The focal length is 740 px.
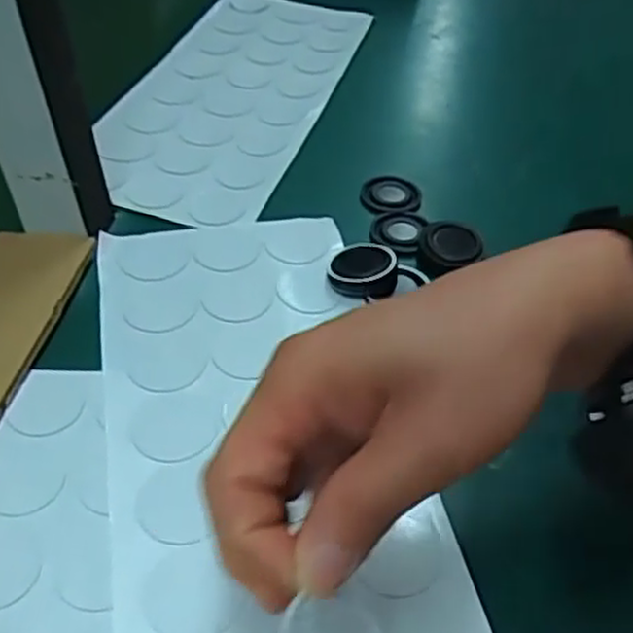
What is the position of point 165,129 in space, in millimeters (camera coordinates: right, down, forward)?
(-106, -131, 534)

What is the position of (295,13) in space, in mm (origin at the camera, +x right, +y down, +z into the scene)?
(-19, -270, 673)

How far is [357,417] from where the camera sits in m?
0.223

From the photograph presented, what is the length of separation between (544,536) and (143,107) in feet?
1.322

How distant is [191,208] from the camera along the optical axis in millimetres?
466

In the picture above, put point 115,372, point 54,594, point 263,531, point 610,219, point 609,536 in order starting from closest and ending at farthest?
point 263,531 → point 610,219 → point 54,594 → point 609,536 → point 115,372

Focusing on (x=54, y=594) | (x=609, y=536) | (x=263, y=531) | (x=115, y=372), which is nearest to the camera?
(x=263, y=531)

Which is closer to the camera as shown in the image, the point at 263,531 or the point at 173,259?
the point at 263,531

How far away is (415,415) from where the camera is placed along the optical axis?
0.709 ft

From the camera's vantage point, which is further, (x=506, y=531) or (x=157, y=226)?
(x=157, y=226)

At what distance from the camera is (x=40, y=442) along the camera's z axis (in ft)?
1.123

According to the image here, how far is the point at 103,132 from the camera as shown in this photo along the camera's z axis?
0.518 m

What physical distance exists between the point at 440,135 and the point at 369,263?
0.655 metres

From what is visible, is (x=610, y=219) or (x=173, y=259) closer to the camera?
(x=610, y=219)

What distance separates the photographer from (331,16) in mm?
668

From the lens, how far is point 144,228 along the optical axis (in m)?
0.452

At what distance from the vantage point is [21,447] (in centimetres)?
34.0

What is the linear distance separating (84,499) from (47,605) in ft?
0.153

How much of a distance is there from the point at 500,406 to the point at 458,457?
1.9cm

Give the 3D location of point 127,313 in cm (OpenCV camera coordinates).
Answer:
(-10.0, -0.1, 40.0)

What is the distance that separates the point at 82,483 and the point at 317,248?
0.194 m

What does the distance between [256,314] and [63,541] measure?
0.501 ft

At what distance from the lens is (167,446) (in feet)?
1.121
